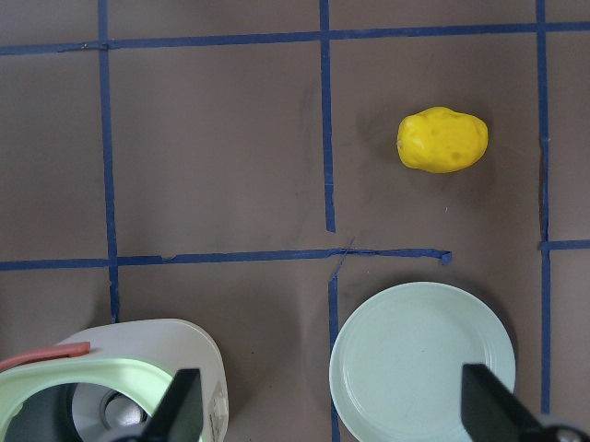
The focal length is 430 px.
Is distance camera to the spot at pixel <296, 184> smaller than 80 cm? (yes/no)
Yes.

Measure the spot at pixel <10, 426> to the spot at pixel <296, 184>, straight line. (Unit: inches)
13.2

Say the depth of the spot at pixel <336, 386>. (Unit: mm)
468

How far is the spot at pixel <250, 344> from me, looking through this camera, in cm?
48.6

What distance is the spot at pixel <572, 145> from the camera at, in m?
0.472

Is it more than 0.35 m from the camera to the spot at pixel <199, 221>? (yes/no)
Yes.

